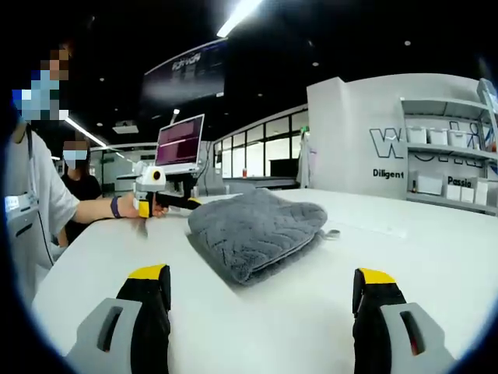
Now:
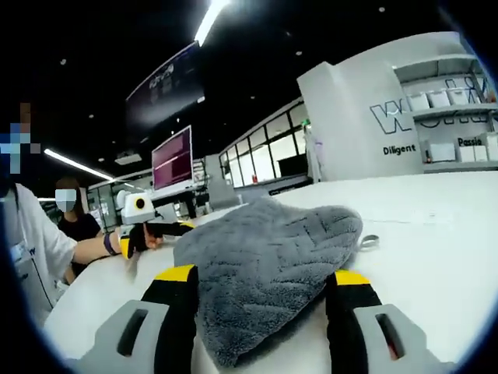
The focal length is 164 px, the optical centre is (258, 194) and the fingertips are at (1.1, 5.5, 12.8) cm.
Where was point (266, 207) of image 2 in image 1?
[267, 196]
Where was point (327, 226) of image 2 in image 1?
[305, 213]
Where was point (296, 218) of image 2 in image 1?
[285, 205]
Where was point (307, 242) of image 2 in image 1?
[291, 219]
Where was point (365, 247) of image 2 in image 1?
[330, 237]
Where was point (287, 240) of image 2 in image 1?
[279, 216]
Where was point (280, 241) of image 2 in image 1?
[275, 216]
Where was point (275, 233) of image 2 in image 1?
[271, 212]
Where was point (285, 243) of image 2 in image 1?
[278, 218]
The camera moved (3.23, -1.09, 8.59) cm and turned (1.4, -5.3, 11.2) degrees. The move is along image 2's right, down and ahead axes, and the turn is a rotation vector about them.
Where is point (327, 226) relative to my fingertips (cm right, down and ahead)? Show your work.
Match in image 1: (305, 213)
Lens distortion: small
Without the rotation = (305, 213) rotated by (-1.4, 5.3, -11.2) degrees = (325, 206)
Disparity in y = 206 - 226 = -20 px
Pixels from centre = 206 - 194 = 12 px
Depth = (focal length * move down - pixels from centre * move ahead) / disparity = (164 * (-1.09) - 12 * 8.59) / (-20) = (-178.76 - 103.08) / (-20) = -281.84 / (-20) = 14.1 cm
Right of the camera ~ 6.4 cm
Down from the camera ~ 3.0 cm
From the fingertips = (right, down, depth) - fingertips = (6.4, 3.0, 14.1) - (1.1, 5.5, 12.8) = (5.3, -2.5, 1.3) cm
Would the fingertips close on that exact spot? no
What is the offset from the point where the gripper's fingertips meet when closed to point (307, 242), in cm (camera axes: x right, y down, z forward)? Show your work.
Match in image 1: (291, 219)
Lens distortion: too large to triangulate
Depth by eye ~ 13.4 cm
Right of the camera ~ 4.3 cm
Down from the camera ~ 4.2 cm
From the fingertips = (right, down, depth) - fingertips = (4.3, 4.2, 13.4) - (1.1, 5.5, 12.8) = (3.2, -1.3, 0.6) cm
Would the fingertips close on that exact spot? maybe
